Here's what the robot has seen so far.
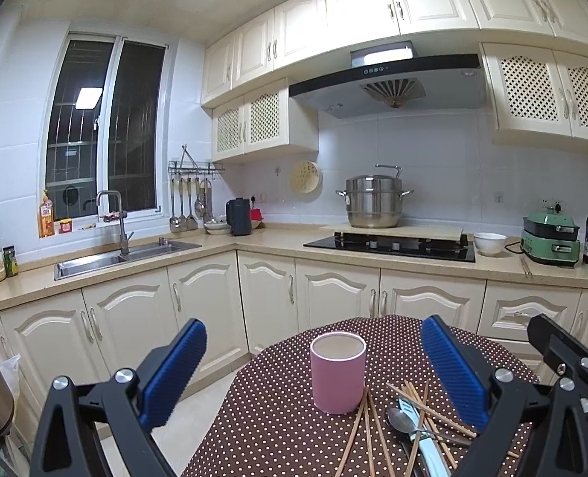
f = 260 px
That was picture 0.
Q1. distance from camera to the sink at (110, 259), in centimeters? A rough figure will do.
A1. 105 cm.

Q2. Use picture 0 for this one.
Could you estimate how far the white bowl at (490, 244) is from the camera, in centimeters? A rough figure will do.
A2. 79 cm.

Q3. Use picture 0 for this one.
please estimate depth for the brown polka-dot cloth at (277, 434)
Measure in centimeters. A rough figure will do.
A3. 29 cm.

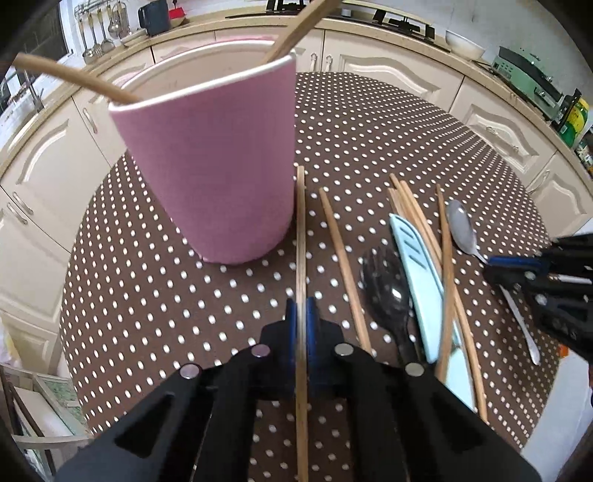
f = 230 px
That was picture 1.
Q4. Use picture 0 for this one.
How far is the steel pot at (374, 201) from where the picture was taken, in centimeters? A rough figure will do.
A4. 111 cm.

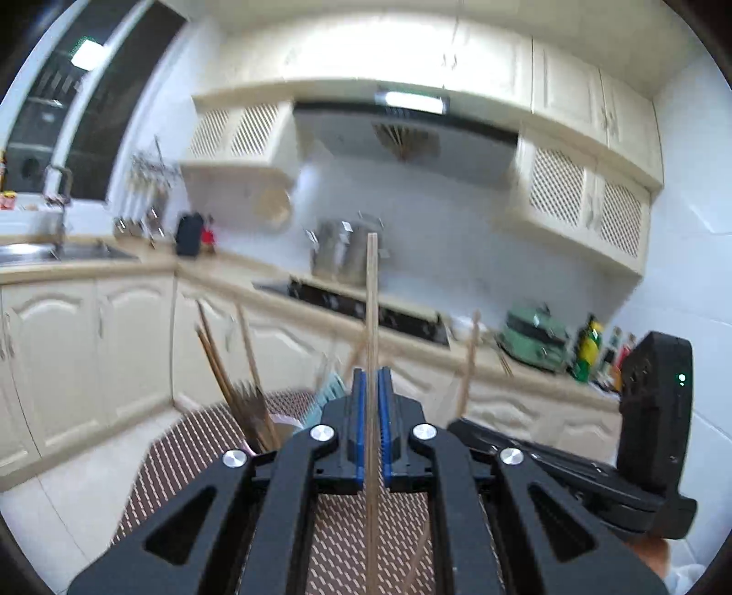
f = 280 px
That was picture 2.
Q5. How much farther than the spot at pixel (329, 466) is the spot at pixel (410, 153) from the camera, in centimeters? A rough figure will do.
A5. 103 cm.

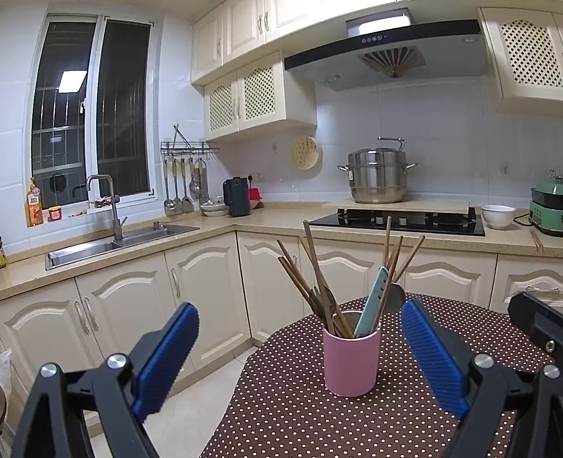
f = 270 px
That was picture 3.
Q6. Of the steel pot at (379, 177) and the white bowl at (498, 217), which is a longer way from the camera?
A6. The steel pot.

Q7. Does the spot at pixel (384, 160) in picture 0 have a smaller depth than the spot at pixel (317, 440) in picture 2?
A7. No.

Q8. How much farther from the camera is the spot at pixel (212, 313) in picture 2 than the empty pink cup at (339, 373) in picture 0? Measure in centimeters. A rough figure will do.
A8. 66 cm.

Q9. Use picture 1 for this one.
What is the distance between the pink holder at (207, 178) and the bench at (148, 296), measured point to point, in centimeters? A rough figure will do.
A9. 10 cm.

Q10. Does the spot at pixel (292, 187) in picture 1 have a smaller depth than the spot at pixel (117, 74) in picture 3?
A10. Yes.

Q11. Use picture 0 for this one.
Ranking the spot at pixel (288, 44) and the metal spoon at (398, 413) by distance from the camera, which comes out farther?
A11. The spot at pixel (288, 44).

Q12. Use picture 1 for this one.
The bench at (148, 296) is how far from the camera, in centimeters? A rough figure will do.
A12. 12 cm.

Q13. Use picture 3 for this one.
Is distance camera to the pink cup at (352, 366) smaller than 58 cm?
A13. Yes.

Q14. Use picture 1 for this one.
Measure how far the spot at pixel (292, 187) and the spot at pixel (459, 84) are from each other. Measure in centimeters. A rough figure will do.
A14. 64 cm.

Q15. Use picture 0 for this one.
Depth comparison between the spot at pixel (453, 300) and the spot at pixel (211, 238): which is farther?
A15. The spot at pixel (211, 238).

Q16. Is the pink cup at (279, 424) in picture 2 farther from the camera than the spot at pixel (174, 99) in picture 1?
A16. Yes.

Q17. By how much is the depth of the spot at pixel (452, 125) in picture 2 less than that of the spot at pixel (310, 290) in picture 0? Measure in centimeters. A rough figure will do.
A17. 35 cm.

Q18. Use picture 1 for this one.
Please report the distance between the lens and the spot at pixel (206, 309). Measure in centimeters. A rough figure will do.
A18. 12 cm.

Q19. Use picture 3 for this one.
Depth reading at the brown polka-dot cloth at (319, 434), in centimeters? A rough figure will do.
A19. 26 cm.

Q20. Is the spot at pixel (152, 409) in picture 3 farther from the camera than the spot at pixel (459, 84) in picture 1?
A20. No.

